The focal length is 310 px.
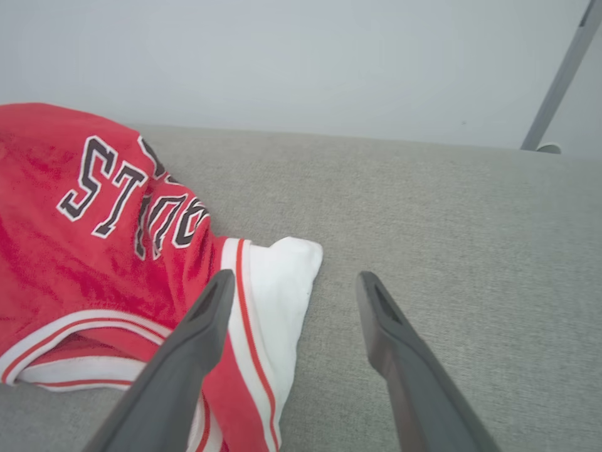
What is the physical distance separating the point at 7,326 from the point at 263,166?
24.7cm

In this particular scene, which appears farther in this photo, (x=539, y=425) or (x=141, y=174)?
(x=141, y=174)

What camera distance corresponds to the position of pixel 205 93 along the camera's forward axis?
538 millimetres

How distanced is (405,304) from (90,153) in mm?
261

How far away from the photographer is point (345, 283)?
0.230m

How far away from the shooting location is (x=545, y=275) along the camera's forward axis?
233mm

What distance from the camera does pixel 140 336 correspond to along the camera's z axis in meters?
0.188

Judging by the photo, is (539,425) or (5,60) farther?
(5,60)

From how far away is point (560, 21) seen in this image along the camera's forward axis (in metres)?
0.386

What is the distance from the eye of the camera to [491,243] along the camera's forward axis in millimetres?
254

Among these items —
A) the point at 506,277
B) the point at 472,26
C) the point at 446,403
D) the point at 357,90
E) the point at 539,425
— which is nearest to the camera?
the point at 446,403

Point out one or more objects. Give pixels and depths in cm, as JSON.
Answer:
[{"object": "garment", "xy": [71, 238], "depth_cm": 21.0}]

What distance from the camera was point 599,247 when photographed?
0.832 feet

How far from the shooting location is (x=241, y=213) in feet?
0.928

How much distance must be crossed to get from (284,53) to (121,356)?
45.6 cm

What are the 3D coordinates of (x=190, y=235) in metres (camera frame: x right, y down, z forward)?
(-0.077, 0.007, 0.216)

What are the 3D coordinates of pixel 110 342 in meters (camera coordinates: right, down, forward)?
(-0.116, 0.071, 0.183)

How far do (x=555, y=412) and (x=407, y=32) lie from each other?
1.473 feet
